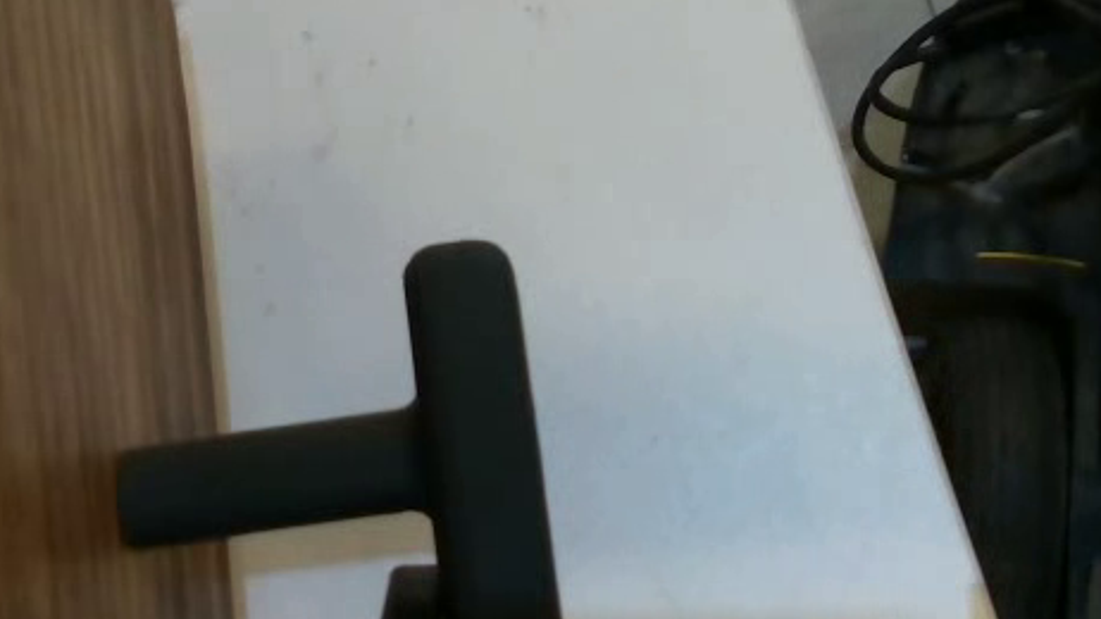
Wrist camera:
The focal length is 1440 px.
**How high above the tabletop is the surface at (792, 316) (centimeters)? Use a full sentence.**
Relative to the tabletop, the height of the surface at (792, 316) is 0.0 cm.

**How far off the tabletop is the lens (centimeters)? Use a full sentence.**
The lens's height over the tabletop is 25.1 cm.

